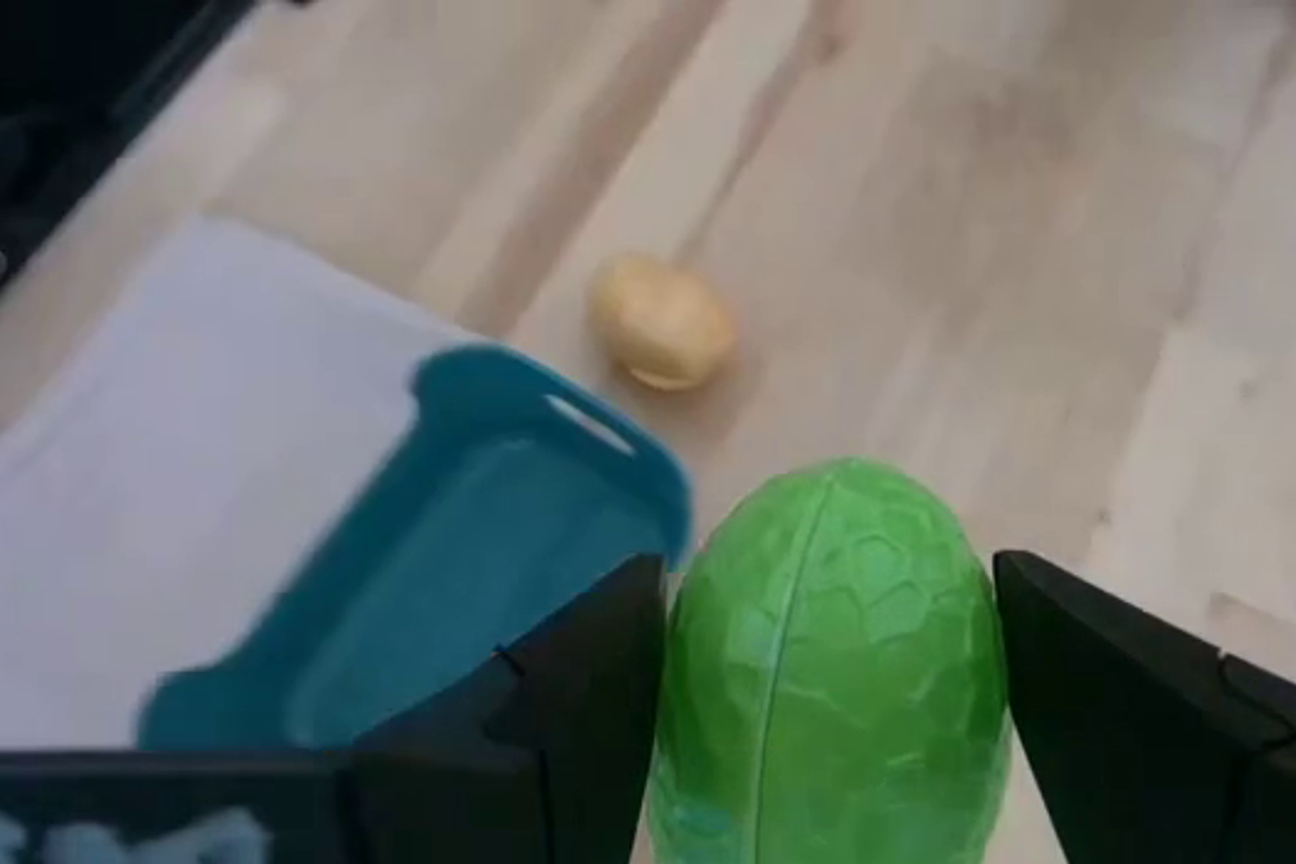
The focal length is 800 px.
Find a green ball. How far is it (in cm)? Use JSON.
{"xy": [833, 736], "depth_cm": 8.0}
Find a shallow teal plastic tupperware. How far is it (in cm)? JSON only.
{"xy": [527, 490], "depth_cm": 28.2}
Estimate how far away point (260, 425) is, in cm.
27.1
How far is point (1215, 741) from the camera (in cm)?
6.0
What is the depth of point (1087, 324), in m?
0.32
